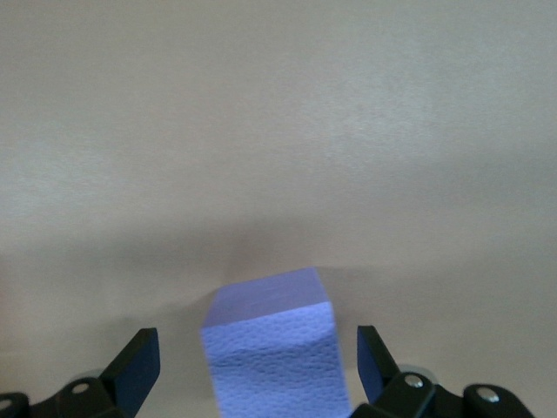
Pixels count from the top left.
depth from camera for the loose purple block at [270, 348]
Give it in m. The camera is 0.15 m from the loose purple block at [270, 348].
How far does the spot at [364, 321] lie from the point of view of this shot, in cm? It's 21 cm away.
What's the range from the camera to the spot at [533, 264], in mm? Depth: 211 mm.
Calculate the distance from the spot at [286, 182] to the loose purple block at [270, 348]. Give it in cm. approx 10 cm
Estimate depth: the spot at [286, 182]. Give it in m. The camera is 0.20 m from the spot at [286, 182].
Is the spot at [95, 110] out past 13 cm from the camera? Yep.
